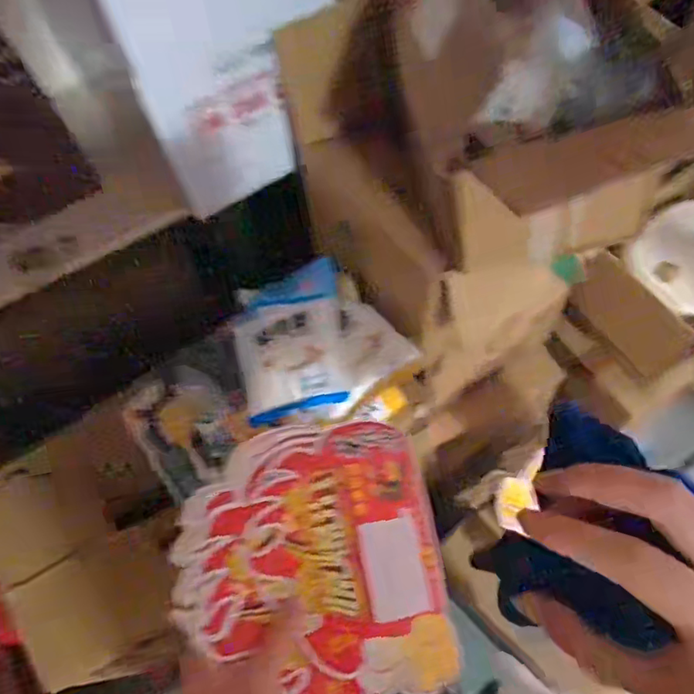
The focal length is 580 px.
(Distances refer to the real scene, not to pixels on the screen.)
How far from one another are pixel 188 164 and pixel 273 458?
1.698ft

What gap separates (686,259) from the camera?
1.086m

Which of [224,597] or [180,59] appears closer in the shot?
[224,597]

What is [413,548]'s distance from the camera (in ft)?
1.333

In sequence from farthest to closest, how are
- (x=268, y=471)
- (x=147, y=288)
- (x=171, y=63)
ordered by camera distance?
(x=147, y=288) > (x=171, y=63) > (x=268, y=471)

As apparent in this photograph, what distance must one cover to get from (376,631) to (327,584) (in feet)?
0.148

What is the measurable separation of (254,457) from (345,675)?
0.504ft

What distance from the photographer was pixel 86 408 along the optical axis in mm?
799

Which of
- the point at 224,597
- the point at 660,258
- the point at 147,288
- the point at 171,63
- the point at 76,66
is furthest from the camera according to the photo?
the point at 660,258

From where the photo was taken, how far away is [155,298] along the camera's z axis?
0.840m

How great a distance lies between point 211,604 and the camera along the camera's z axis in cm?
34.7

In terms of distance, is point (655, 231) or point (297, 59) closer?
point (297, 59)

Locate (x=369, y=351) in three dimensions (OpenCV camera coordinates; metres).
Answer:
(0.035, 0.011, 0.786)

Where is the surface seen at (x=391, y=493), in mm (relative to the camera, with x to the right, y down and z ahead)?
(34, 111, 419)

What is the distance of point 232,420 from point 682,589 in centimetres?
69.8

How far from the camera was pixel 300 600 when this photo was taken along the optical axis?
365mm

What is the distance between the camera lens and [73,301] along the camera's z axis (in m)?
0.797

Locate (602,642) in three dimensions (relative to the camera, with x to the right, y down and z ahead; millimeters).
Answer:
(98, 114, 199)

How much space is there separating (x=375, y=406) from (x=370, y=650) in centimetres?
45.4

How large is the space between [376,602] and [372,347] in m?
0.447

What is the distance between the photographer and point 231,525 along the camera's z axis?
375 mm

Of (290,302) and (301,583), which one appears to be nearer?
(301,583)

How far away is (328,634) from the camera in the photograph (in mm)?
358
